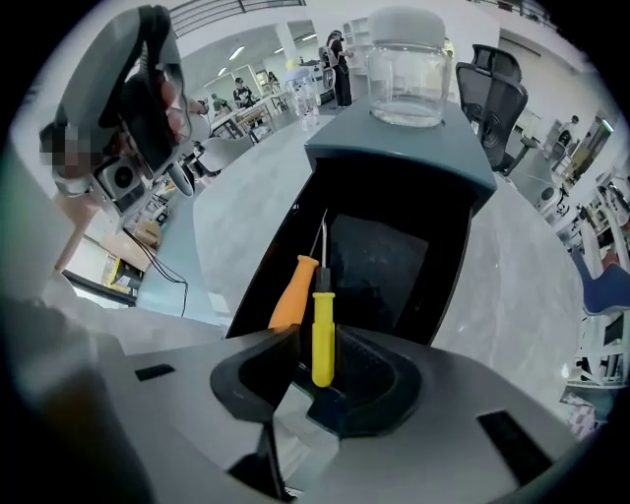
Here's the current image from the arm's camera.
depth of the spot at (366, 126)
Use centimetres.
10.5 centimetres.
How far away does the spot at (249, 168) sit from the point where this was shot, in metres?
0.413 metres.
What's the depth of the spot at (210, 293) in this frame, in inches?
10.2 inches.
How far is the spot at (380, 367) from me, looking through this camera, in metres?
0.060 metres.
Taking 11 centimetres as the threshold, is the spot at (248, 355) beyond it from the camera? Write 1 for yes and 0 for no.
0
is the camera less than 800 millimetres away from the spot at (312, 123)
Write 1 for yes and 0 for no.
1
